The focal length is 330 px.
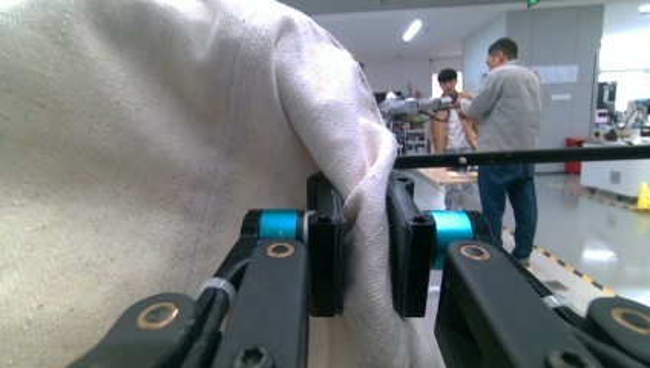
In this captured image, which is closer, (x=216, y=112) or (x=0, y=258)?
(x=0, y=258)

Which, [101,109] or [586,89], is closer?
[101,109]

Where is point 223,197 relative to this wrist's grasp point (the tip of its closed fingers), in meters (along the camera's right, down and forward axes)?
(-0.055, -0.002, 0.035)

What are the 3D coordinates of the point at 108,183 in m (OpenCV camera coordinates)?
(-0.088, 0.000, 0.134)

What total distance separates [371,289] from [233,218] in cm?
8.1

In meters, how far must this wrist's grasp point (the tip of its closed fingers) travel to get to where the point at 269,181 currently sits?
0.049

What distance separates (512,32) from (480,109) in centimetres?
453.4

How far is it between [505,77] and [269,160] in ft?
7.764

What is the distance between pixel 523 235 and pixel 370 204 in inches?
106.88

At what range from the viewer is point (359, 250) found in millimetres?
89

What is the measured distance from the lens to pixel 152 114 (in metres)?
0.143

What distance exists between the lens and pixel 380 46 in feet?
19.471

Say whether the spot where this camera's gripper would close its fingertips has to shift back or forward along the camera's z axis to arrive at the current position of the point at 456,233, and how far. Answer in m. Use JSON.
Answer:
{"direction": "back", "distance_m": 0.029}

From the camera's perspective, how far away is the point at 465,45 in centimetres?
608.2

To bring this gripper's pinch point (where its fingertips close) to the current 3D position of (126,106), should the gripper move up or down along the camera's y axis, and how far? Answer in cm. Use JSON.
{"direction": "up", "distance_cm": 4.0}

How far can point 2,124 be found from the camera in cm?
11.3

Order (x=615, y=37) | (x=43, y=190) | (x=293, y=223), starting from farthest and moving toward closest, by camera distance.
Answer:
(x=615, y=37) → (x=43, y=190) → (x=293, y=223)

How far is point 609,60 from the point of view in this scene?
556.9cm

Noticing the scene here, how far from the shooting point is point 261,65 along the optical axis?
0.414ft

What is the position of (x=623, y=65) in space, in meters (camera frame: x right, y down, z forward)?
(4.993, -1.993, 5.541)

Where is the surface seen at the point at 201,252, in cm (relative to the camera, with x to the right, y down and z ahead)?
(-5.2, 2.9, 14.0)

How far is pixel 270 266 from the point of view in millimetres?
68

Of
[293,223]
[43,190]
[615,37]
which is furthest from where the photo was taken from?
[615,37]

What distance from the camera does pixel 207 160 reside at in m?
0.148

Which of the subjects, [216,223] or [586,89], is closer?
[216,223]

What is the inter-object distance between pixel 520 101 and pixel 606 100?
5.038 m

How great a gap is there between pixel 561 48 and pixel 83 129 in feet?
23.672
